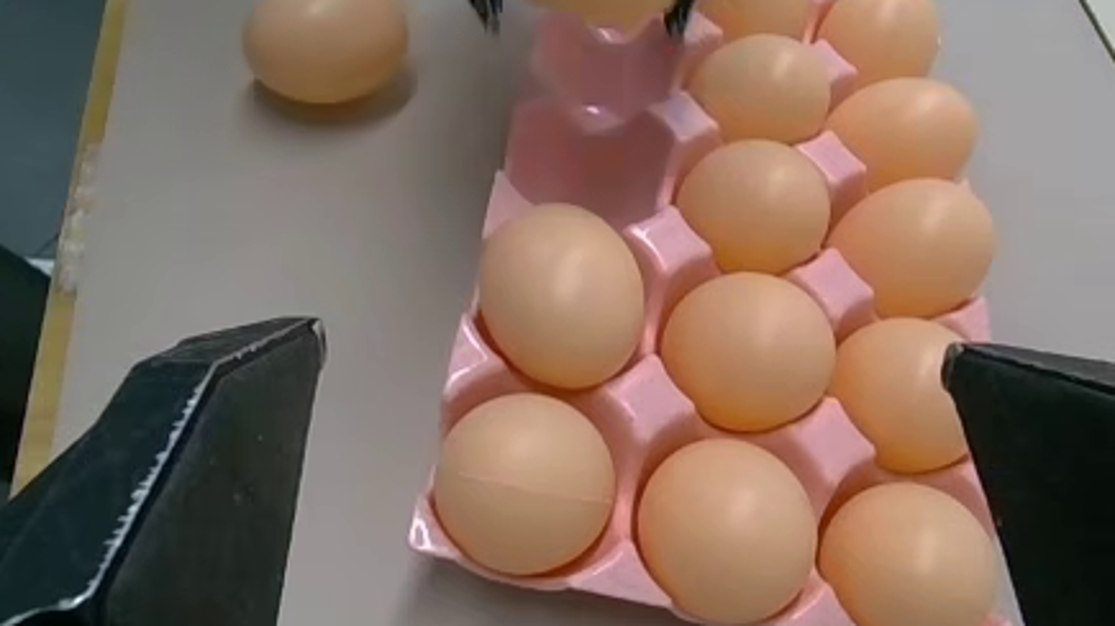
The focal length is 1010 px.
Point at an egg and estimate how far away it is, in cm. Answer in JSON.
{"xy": [726, 519], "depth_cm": 21.1}
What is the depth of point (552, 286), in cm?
22.9
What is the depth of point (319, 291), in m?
0.27
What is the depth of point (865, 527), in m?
0.22
